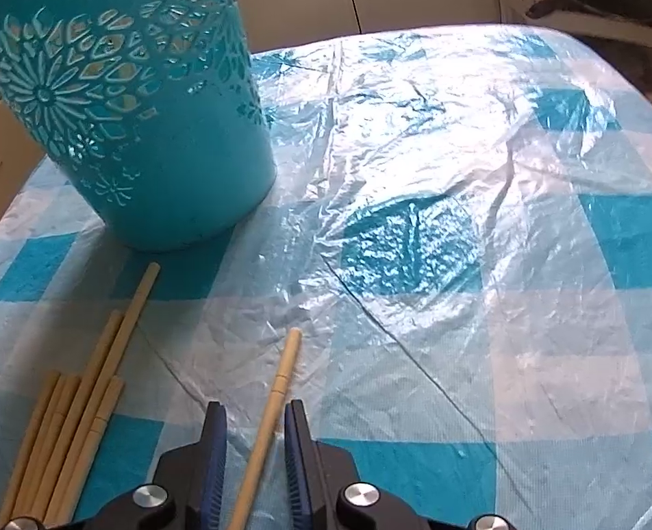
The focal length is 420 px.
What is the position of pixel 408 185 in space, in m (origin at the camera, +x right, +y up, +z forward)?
(0.042, 0.040, 0.206)

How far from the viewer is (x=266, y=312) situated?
168mm

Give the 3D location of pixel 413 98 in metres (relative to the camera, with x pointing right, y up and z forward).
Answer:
(0.062, 0.114, 0.268)

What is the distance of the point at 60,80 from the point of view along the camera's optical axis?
0.419 feet

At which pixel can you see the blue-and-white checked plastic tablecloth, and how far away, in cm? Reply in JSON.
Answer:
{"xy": [531, 300], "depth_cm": 14.9}

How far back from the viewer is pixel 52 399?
151 millimetres

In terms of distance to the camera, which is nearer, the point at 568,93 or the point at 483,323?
the point at 483,323

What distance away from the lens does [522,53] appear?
0.304 metres

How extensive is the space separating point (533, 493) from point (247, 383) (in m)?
0.106

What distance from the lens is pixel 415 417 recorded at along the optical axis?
0.127 meters

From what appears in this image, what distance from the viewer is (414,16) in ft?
3.170

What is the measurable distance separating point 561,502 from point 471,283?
0.291ft

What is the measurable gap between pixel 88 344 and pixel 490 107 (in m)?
0.271

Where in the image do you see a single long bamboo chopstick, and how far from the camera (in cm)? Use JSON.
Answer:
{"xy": [257, 465], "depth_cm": 12.3}

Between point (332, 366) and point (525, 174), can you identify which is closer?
point (332, 366)

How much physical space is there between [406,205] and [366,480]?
0.125 m

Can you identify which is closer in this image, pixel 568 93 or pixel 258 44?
pixel 568 93

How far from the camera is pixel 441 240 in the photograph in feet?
0.585

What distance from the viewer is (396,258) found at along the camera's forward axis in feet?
0.578
